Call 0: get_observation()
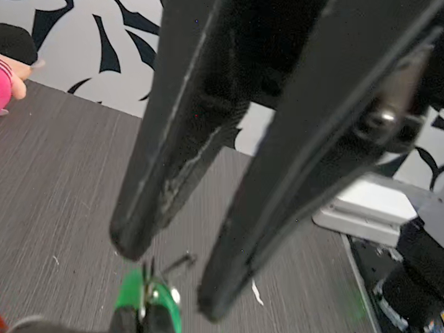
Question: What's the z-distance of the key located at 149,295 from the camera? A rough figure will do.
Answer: 4 in

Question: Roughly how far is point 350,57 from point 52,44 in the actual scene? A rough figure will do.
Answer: 30 in

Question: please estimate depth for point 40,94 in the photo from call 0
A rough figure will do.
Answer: 27 in

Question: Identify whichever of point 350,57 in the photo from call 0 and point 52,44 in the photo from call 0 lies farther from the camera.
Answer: point 52,44 in the photo from call 0

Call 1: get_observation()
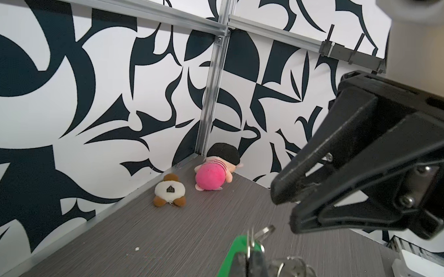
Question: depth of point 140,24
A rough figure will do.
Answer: 19 in

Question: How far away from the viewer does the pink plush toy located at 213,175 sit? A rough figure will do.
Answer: 26 in

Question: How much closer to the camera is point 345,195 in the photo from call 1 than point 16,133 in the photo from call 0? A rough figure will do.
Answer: 19 in

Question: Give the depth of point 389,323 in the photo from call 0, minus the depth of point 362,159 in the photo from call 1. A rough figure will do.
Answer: 20 in

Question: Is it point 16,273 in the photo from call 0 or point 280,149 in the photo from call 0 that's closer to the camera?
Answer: point 280,149 in the photo from call 0

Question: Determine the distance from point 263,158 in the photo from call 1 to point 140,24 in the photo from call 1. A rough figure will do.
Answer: 21 in

